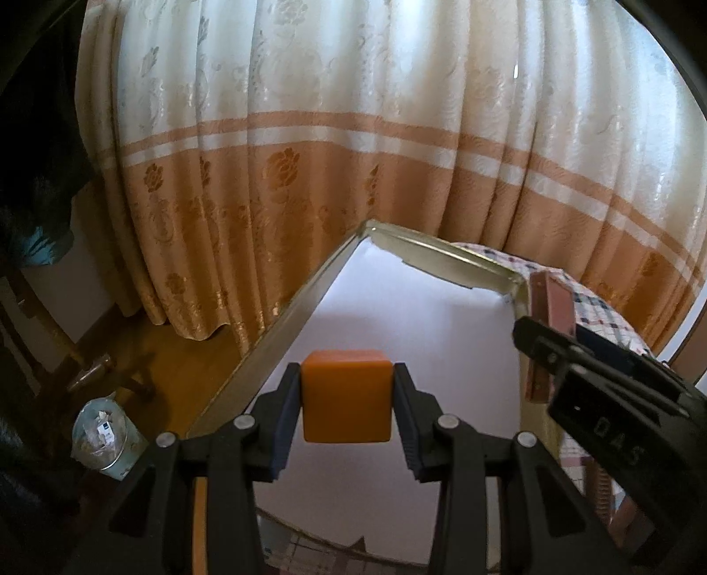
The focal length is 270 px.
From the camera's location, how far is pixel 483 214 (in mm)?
420

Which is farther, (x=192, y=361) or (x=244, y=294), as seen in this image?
(x=192, y=361)

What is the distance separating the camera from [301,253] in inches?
24.46

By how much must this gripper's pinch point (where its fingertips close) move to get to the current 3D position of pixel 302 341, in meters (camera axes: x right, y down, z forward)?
(-0.034, -0.005, 0.077)

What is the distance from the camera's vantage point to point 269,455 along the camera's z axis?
0.067 meters

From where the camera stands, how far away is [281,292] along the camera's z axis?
2.121 feet

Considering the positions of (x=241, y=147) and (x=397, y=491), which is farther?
(x=241, y=147)

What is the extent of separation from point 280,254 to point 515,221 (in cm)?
48.9

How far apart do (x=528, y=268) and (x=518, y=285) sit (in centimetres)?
15.0

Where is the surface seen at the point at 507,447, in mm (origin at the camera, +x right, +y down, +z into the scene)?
(51, 46, 66)

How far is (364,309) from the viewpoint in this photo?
9.54 inches

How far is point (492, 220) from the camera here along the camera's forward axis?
1.378 feet

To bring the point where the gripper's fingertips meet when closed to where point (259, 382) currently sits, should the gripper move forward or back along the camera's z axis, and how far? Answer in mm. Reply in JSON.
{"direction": "forward", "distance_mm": 31}

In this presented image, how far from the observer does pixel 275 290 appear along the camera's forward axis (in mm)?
632

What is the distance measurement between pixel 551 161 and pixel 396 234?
1.077 feet

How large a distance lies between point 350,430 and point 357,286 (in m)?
0.168

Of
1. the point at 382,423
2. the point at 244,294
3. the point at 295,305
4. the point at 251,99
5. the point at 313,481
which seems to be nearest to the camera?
the point at 382,423

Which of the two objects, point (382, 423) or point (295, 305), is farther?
point (295, 305)

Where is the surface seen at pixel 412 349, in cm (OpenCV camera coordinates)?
(5.5, 3.9, 21.6)

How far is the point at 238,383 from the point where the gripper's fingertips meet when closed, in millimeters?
59

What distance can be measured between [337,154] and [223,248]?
13.81 inches

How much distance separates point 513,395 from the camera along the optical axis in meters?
0.185

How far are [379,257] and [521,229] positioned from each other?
30.3 cm

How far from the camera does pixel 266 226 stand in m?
0.528

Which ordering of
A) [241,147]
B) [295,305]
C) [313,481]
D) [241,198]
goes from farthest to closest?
[241,198] > [241,147] > [295,305] > [313,481]

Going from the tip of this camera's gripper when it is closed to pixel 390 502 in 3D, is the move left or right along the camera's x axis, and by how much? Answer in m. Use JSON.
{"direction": "right", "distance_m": 0.026}

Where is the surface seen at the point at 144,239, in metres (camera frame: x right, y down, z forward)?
(-0.600, -0.189, 0.624)
